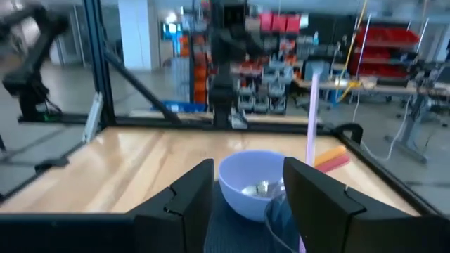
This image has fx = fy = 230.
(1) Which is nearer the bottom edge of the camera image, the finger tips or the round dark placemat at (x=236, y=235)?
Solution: the round dark placemat at (x=236, y=235)
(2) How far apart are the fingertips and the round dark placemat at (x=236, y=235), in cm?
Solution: 27.1 cm
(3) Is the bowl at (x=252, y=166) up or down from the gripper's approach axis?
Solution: down
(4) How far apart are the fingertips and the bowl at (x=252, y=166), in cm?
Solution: 33.2 cm
